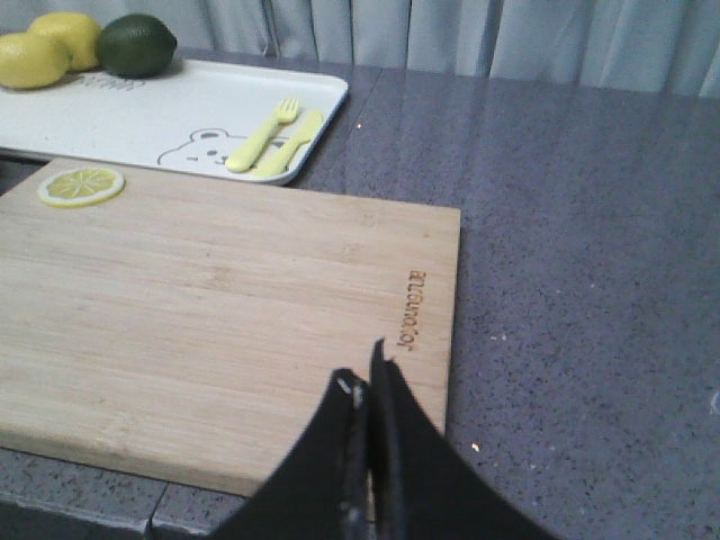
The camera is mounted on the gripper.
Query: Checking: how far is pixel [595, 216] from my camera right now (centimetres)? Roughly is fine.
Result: 45 cm.
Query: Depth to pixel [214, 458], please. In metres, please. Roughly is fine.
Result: 0.24 m.
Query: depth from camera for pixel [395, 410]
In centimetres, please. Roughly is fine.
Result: 9 cm.
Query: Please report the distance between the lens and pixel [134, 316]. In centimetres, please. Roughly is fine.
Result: 31 cm.
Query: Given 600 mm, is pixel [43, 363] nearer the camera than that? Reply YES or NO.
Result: YES.
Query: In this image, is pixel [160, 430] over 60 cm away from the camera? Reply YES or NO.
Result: NO.
